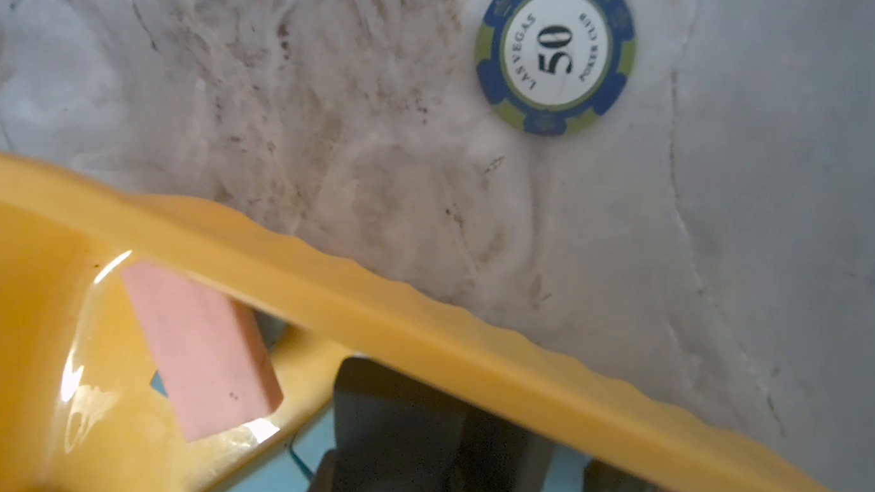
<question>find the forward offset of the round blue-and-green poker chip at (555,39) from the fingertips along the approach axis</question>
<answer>0.055 m</answer>
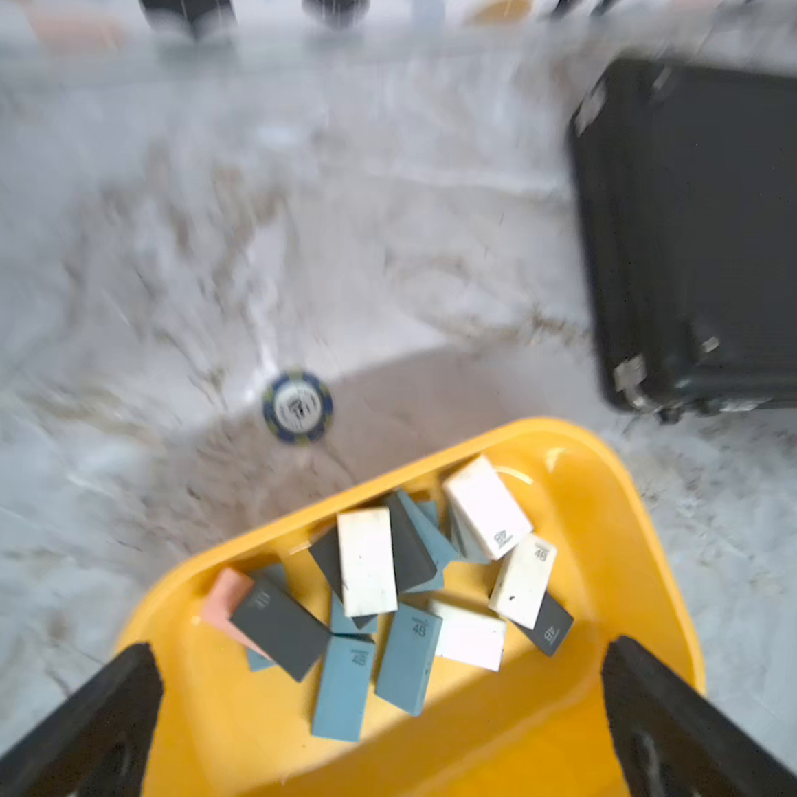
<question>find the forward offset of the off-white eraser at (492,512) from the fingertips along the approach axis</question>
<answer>0.122 m</answer>
